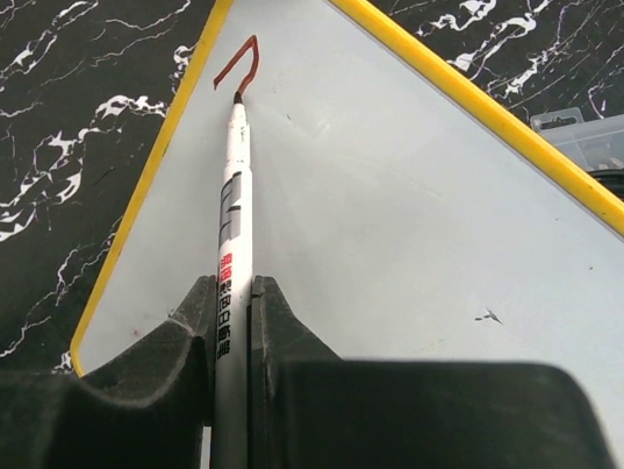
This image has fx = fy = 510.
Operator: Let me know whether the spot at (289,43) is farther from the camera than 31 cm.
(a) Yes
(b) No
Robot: b
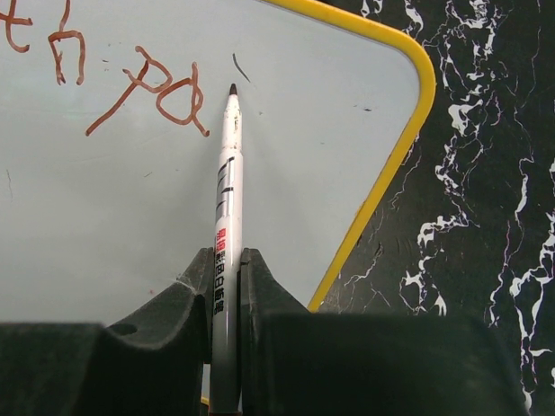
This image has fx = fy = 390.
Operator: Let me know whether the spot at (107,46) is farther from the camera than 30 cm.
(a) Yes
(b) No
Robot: b
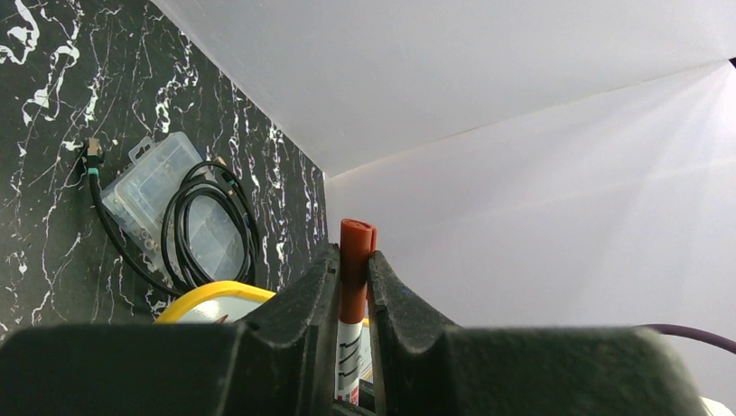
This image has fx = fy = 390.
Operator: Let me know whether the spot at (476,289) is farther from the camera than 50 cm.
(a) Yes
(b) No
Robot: a
